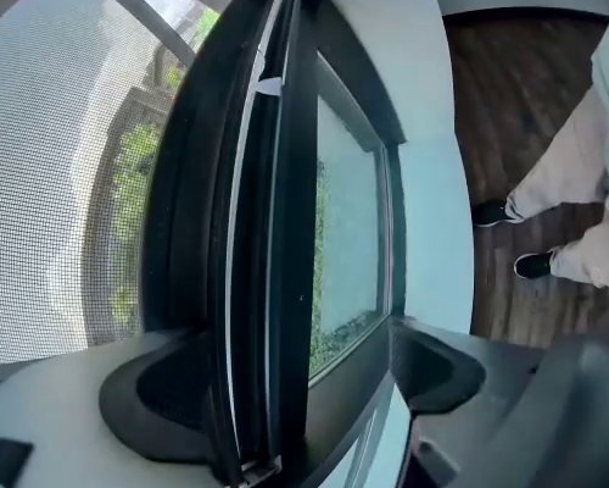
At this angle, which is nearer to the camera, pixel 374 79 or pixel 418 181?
pixel 374 79

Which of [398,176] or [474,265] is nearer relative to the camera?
[474,265]

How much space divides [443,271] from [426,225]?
22.7cm

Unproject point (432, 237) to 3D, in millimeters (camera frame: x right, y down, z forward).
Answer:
(594, -28, 752)

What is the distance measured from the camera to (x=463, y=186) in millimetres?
677

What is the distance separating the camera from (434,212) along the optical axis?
0.75 meters

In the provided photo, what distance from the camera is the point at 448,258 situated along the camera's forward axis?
2.323 ft

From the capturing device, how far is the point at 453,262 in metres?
0.69

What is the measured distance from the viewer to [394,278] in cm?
84.0

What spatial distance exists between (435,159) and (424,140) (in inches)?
4.72

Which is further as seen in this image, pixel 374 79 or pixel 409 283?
pixel 409 283

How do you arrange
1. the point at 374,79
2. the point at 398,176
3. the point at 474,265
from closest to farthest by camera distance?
the point at 374,79, the point at 474,265, the point at 398,176

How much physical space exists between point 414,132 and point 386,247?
59.2 centimetres

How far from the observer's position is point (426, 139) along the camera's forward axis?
76.9 cm

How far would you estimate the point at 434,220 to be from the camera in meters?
0.75

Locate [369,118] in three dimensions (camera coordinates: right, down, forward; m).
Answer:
(0.294, -0.559, 0.702)

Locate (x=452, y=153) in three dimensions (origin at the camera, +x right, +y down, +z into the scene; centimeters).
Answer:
(72.6, -43.9, 70.0)

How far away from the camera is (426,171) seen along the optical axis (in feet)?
2.54

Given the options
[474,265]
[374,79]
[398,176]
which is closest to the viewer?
[374,79]

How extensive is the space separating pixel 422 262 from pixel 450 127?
0.67m

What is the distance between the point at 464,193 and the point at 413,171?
26.9 cm

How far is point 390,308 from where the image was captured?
83.4 cm

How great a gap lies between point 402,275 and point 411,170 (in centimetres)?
52.7
